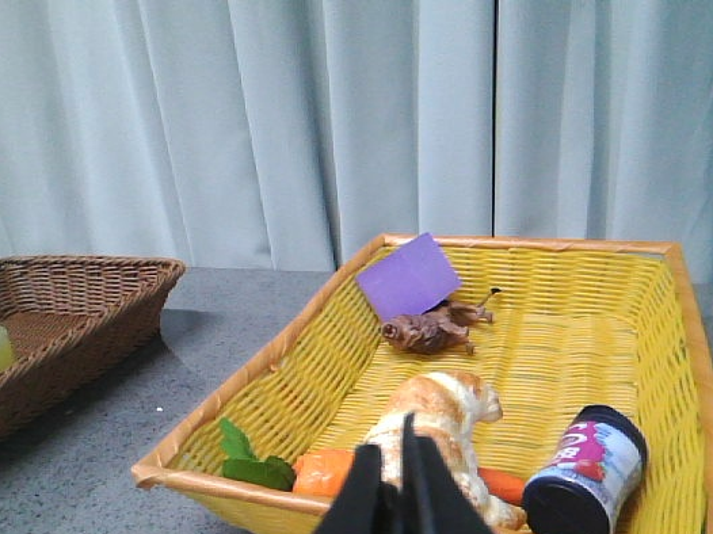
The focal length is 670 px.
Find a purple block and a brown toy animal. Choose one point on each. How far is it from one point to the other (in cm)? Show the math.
Purple block: pixel (414, 277), depth ≈ 57.4 cm
Brown toy animal: pixel (441, 328), depth ≈ 55.0 cm
Difference in the image plane ≈ 4.9 cm
Depth difference = 57.4 - 55.0 = 2.4 cm
Straight-line distance = √(difference in the image plane² + depth difference²) = √(4.9² + 2.4²) = 5.5 cm
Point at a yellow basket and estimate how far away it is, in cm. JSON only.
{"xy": [598, 324], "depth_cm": 59.3}
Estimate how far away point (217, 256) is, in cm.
86.6
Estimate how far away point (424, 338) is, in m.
0.547
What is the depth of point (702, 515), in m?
0.306
